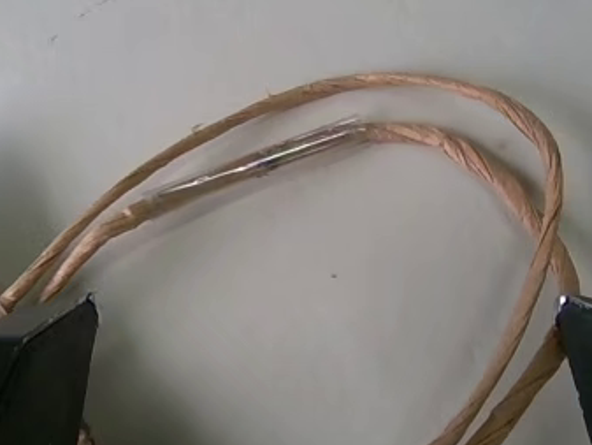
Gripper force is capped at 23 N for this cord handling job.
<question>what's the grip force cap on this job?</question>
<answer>The grip force cap is 23 N.</answer>
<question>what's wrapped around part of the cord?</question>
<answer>a clear, shiny plastic-like piece</answer>
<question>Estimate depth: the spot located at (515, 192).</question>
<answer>About 12.5cm.</answer>
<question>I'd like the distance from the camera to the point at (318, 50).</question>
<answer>About 15.3cm.</answer>
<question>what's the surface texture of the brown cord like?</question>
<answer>It has a twisted, spiral texture with creases along its length.</answer>
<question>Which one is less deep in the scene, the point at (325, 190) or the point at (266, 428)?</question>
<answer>The point at (266, 428).</answer>
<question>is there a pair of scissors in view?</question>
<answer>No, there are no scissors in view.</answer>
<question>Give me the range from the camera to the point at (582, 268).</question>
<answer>About 11.8cm.</answer>
